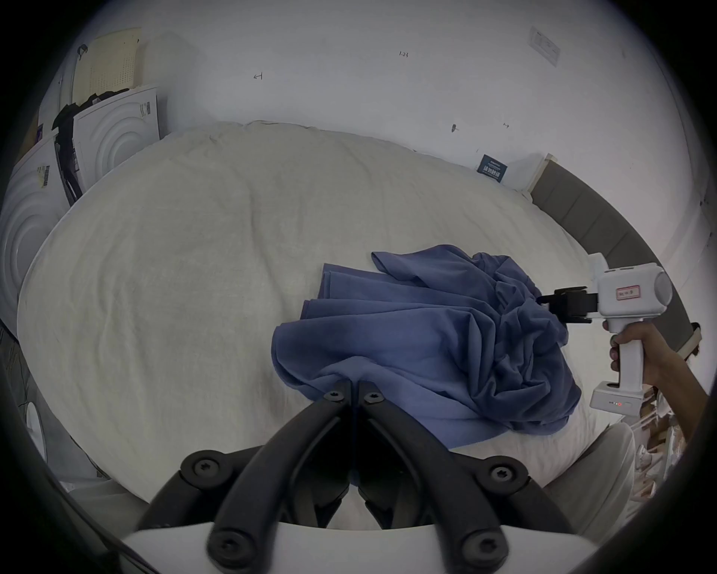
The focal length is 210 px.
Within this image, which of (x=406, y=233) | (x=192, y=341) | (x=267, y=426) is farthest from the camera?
(x=406, y=233)

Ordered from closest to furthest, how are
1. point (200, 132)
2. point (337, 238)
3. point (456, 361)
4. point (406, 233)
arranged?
point (456, 361)
point (337, 238)
point (406, 233)
point (200, 132)

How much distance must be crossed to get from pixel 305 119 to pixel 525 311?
111.1cm

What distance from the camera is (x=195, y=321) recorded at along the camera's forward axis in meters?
0.163

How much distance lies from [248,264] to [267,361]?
0.114 m

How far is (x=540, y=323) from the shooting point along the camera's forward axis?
0.573ft

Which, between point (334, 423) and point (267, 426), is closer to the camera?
point (334, 423)

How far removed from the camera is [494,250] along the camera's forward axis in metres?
0.369

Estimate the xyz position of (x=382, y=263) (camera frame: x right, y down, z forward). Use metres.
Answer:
(0.029, -0.030, 0.252)

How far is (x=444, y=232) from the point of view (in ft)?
1.158

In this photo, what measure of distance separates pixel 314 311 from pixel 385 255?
0.122m

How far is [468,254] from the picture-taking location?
32.8cm

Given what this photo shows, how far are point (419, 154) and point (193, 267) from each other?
909 millimetres

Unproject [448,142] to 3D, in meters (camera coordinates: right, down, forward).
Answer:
(0.451, -0.737, 0.847)

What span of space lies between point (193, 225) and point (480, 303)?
0.394 m

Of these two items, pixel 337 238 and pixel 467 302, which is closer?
pixel 467 302

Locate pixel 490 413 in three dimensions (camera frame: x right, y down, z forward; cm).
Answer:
(12.3, 11.7, 15.1)

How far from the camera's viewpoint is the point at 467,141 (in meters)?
0.827

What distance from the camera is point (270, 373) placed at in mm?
156

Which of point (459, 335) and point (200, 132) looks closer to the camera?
point (459, 335)

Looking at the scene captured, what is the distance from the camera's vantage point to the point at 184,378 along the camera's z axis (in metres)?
0.130

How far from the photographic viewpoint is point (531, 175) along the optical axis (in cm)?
88.4

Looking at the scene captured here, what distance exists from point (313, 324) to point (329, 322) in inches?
0.49
